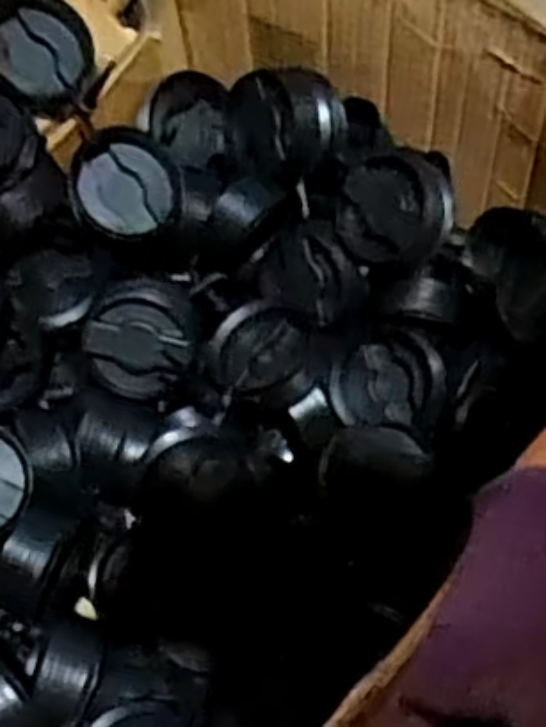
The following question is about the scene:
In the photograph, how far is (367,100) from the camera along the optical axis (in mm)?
763

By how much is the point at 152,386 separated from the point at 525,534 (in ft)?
1.32

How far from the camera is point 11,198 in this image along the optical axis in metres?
0.66

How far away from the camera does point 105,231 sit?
0.72 m

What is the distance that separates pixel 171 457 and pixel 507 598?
0.39 m

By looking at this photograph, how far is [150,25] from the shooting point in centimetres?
77.2

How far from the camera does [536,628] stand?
0.944ft

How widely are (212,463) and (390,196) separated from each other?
20.6 centimetres

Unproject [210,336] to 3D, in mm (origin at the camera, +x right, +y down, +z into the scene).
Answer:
(-41, -16, 699)

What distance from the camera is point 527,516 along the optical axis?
1.020 feet

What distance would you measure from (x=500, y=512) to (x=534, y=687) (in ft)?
0.19

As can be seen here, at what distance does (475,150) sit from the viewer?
73.7cm

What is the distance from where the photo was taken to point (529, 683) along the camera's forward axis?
27.9 centimetres

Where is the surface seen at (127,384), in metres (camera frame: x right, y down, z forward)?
(-0.094, 0.016, 0.675)

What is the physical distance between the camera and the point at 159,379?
0.67m

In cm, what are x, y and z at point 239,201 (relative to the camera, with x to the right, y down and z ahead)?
(-2.1, -10.2, 68.5)
